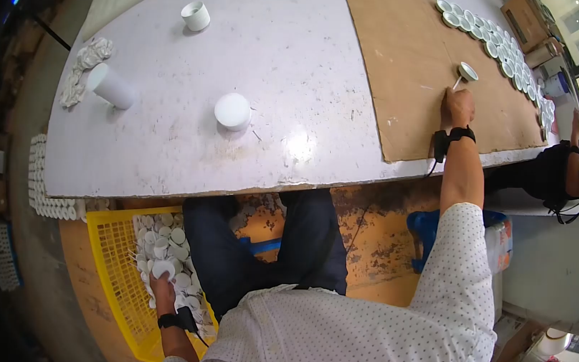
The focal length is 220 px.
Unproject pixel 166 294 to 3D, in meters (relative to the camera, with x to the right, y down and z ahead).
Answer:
(-0.312, 0.286, 0.433)

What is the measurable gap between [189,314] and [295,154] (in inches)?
17.79

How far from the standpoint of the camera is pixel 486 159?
1.448 ft

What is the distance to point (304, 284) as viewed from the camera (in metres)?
0.46

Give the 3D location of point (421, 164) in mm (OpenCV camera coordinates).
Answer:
(294, -32, 428)

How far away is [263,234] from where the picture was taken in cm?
113.3

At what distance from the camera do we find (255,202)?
3.730ft

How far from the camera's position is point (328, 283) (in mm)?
462

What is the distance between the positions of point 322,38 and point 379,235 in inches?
43.19

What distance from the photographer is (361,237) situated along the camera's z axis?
3.826 ft

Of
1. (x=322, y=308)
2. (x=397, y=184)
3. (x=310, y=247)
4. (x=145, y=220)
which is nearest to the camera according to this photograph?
(x=322, y=308)

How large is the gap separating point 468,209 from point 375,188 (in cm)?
94.9

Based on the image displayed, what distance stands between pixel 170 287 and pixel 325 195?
0.50 m

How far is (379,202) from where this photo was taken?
3.839ft

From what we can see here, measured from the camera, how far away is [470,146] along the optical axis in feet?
1.00

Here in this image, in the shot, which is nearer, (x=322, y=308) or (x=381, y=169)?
(x=322, y=308)

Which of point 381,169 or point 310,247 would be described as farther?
point 310,247

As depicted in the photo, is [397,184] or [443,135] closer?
[443,135]

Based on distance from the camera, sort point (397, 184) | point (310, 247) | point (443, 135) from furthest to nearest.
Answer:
1. point (397, 184)
2. point (310, 247)
3. point (443, 135)

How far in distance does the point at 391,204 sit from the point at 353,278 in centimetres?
49.5

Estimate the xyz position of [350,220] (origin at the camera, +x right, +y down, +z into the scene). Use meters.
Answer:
(0.329, 0.222, 1.164)

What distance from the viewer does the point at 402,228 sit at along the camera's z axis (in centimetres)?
120.1

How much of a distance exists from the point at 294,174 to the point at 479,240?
0.33 meters
